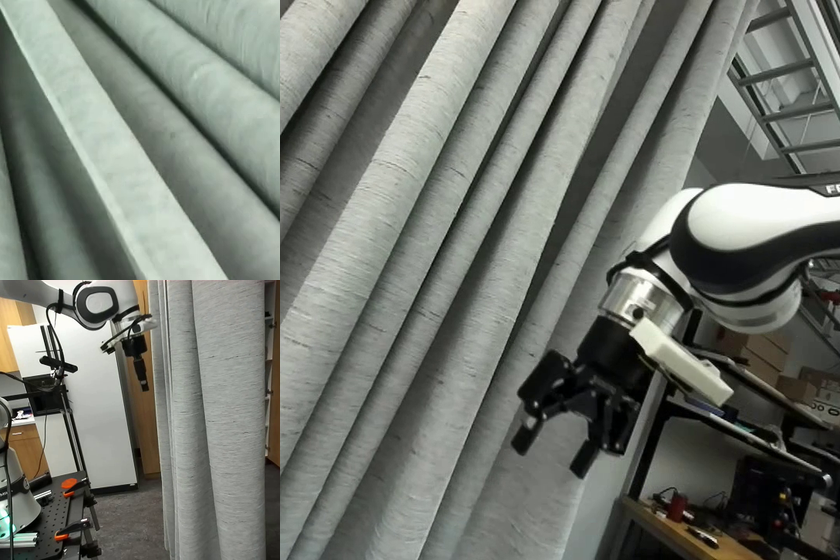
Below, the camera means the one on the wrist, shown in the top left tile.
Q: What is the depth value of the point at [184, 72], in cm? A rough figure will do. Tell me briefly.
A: Seen from the camera, the point at [184, 72] lies at a depth of 57 cm.
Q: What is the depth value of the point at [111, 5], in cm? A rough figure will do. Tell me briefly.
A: Seen from the camera, the point at [111, 5] lies at a depth of 77 cm.
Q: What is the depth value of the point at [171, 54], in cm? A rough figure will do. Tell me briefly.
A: Seen from the camera, the point at [171, 54] lies at a depth of 61 cm.
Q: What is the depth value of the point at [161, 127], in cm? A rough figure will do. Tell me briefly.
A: Seen from the camera, the point at [161, 127] lies at a depth of 53 cm.
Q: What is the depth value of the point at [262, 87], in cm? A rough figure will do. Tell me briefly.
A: Seen from the camera, the point at [262, 87] lies at a depth of 52 cm.
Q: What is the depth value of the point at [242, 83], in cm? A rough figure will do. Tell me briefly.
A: Seen from the camera, the point at [242, 83] lies at a depth of 51 cm.
